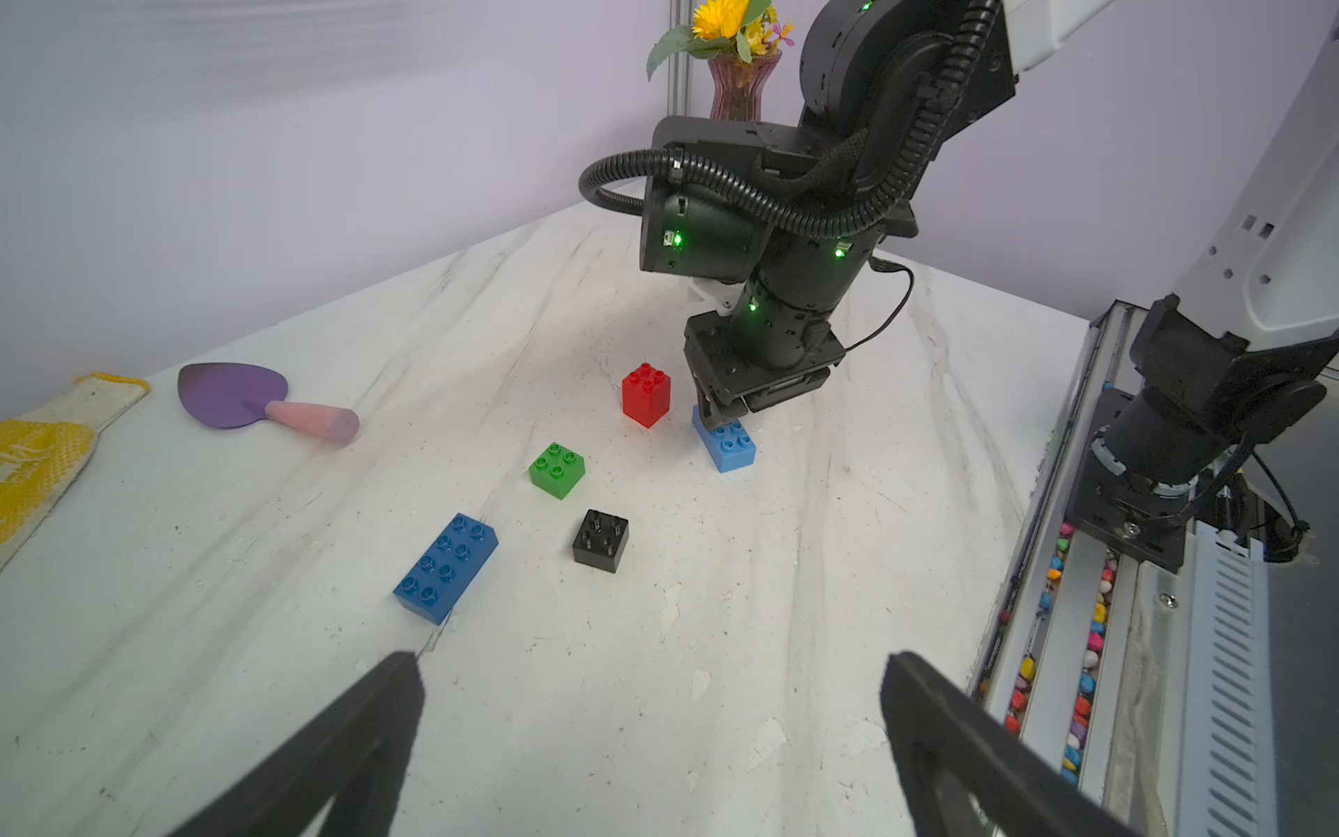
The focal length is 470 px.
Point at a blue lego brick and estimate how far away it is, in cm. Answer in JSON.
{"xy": [429, 591], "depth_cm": 30.8}
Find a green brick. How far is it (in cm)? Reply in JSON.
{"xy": [560, 466], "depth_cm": 38.1}
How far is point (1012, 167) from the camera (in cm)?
62.2
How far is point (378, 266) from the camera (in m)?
0.621
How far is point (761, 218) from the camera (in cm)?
23.1
